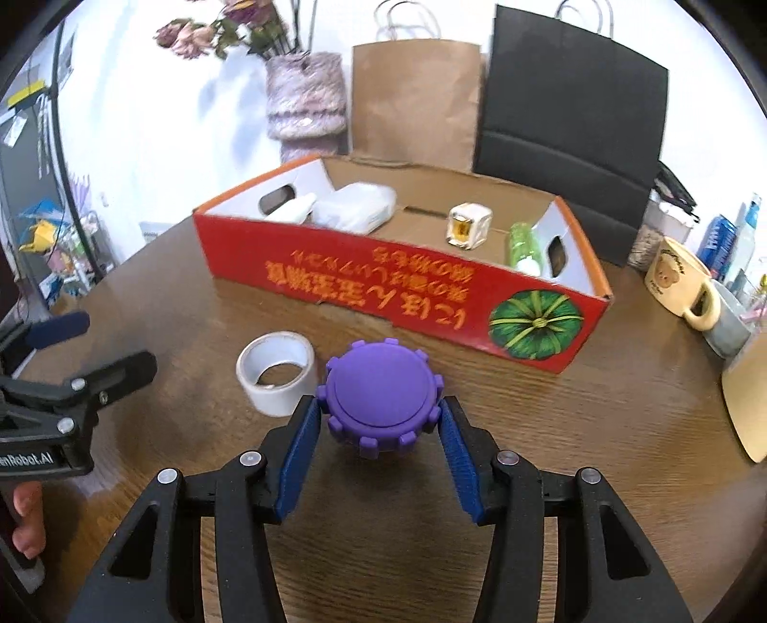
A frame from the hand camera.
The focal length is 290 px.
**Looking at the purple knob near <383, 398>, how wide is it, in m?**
0.050m.

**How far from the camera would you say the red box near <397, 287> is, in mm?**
183mm.

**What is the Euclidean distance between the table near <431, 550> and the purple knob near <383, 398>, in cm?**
7.9cm.

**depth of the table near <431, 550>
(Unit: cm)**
10.4cm.

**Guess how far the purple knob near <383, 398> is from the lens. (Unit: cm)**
11.3cm.

